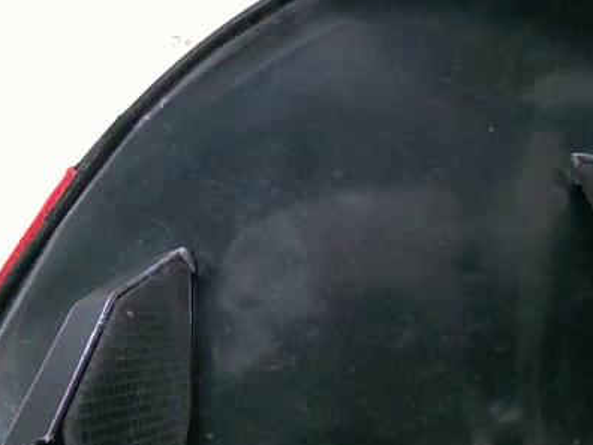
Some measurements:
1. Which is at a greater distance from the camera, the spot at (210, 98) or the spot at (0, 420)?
the spot at (210, 98)
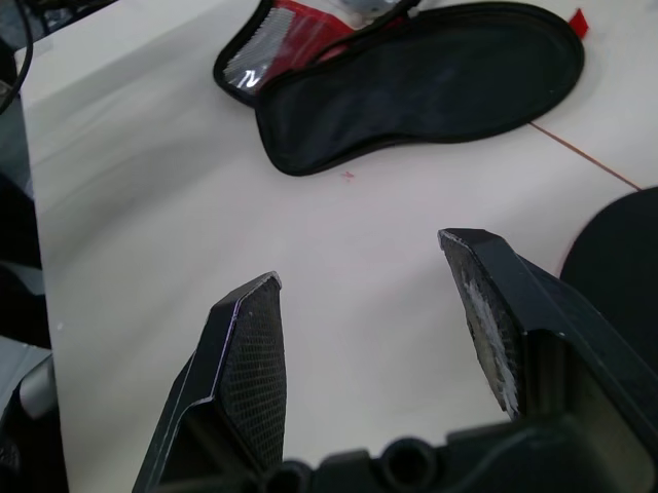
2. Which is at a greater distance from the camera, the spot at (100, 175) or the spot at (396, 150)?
the spot at (100, 175)
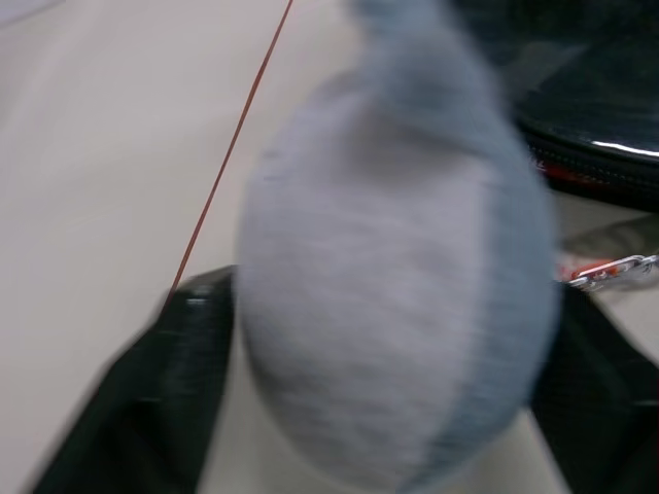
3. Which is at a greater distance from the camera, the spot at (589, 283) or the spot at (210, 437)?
the spot at (589, 283)
